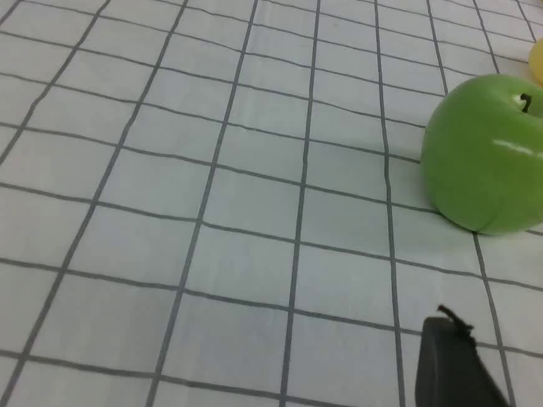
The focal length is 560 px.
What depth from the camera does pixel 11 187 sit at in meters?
0.256

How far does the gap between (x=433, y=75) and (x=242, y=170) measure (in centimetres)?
18.8

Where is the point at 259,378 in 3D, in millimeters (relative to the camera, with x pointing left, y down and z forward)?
(5, 67, 214)

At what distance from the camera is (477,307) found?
25.9 centimetres

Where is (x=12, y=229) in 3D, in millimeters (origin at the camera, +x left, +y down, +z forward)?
(109, 11, 241)

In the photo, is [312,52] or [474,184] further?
[312,52]

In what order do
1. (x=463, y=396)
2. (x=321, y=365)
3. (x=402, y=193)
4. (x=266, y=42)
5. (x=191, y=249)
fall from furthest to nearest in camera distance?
(x=266, y=42)
(x=402, y=193)
(x=191, y=249)
(x=321, y=365)
(x=463, y=396)

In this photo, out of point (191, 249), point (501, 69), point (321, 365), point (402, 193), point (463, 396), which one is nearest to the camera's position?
point (463, 396)

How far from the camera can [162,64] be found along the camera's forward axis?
0.345 meters

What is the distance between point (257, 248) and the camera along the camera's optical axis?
0.259 metres

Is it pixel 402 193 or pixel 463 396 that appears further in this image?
pixel 402 193

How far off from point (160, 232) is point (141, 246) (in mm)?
12

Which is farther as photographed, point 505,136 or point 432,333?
point 505,136

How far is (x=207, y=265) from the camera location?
24.6 cm

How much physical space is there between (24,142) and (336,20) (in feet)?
0.833

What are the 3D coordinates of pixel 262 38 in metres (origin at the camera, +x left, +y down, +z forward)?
(0.006, -0.114, 0.392)

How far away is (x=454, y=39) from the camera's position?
45.1 centimetres

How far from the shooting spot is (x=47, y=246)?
238 mm

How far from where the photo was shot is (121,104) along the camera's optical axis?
312 mm

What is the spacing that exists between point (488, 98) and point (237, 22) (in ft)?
0.658

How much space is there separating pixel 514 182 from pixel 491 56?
22.0 centimetres

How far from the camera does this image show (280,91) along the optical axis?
352 millimetres
